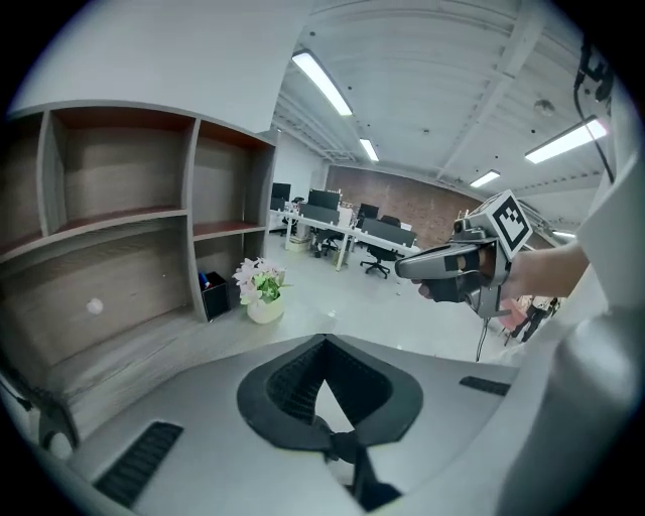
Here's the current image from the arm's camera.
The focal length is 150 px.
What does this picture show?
It shows a gripper's view of a mostly empty wooden shelf unit with a flower pot beside it, in an office where a hand holds another device.
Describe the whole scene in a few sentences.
A wrist or hand-held camera looks past a dark gripper toward a wooden shelf unit with a black pen holder and a white pot of pink and white flowers. On the right, a hand holds a device with a black-and-white square marker on it. Behind them is an office with desks, chairs, a brick wall and bright ceiling lights.
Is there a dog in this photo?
No, there is no dog in view.
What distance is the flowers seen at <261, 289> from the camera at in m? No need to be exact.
0.4m
